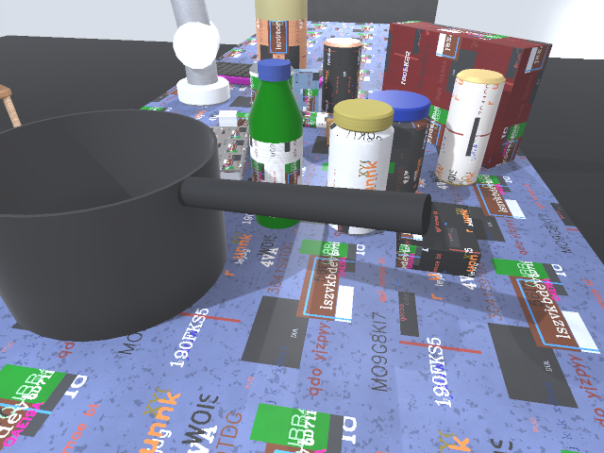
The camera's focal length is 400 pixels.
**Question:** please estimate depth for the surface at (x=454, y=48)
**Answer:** It's about 0.548 m away.

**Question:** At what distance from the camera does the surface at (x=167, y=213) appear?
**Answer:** Close to 0.280 m.

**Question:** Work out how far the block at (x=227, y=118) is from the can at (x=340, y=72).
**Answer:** Around 0.208 m, point to point.

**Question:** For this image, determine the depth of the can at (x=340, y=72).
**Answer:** Approximately 0.688 m.

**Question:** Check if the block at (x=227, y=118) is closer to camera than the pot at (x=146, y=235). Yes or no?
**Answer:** No

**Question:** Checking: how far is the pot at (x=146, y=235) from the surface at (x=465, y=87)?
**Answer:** Roughly 0.378 m.

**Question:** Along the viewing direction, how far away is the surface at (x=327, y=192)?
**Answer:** Close to 0.227 m.

